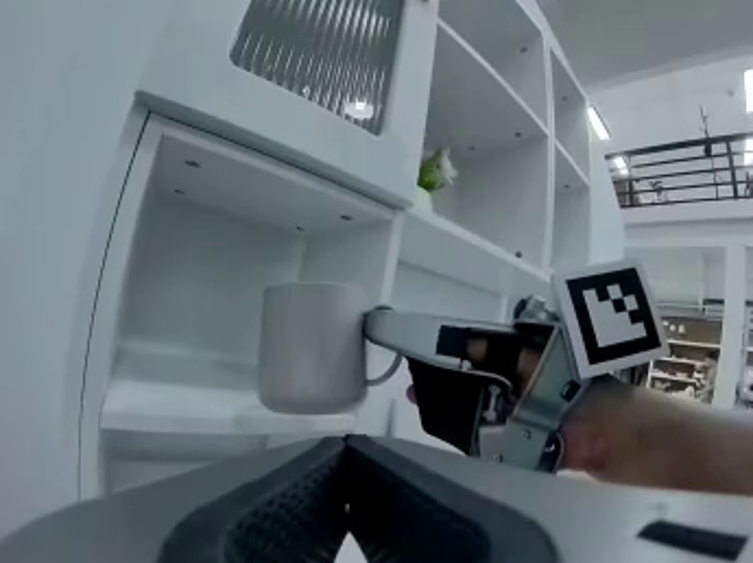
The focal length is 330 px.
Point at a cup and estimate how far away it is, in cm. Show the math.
Pixel: (311, 328)
Opposite edges: (310, 414), (316, 281)
Apparent span = √((316 - 310)² + (414 - 281)²) = 133 px
True span ≈ 10.0 cm
Depth = focal length × true span / apparent span = 330 × 10.0 / 133 = 24.8 cm
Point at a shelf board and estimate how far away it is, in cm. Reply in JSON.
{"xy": [479, 114], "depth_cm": 61.9}
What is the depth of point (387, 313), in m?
0.232
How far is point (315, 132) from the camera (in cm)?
30.1
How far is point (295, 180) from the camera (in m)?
0.310
